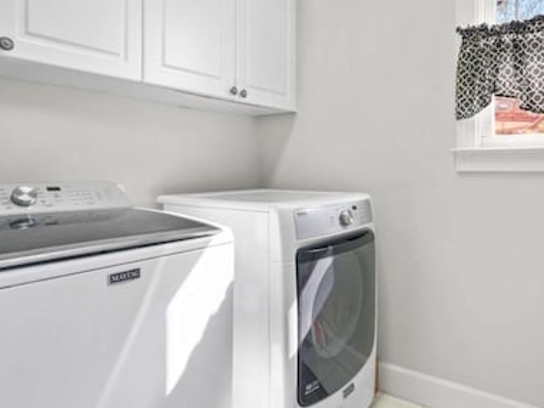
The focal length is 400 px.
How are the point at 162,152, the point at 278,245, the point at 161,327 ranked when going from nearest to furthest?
the point at 161,327, the point at 278,245, the point at 162,152

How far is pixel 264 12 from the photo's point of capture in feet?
6.60

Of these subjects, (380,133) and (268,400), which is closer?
(268,400)

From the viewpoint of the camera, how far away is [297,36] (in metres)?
2.24

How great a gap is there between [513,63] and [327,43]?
98 centimetres

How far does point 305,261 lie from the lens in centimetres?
146

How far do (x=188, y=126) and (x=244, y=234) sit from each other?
2.77 feet

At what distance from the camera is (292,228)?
55.9 inches

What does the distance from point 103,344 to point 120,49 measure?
39.7 inches

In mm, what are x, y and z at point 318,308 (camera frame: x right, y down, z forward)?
(185, 391, 1526)

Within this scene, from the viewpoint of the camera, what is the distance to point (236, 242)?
154 centimetres

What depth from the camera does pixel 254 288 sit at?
1495mm

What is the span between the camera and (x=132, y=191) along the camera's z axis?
189 cm

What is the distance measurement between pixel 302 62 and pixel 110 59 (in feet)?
3.65

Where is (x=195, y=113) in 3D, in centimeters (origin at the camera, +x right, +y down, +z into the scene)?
(-39, -48, 213)

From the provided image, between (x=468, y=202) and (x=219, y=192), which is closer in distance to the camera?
(x=468, y=202)

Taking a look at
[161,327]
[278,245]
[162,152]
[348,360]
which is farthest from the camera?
[162,152]

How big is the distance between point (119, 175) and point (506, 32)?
1780mm

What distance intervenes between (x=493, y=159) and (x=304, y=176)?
1029mm

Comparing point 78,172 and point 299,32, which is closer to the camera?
point 78,172

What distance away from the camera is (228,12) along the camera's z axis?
1.82m

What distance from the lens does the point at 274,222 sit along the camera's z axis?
4.64 feet

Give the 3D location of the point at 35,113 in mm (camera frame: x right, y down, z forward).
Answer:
(-866, -343, 1598)
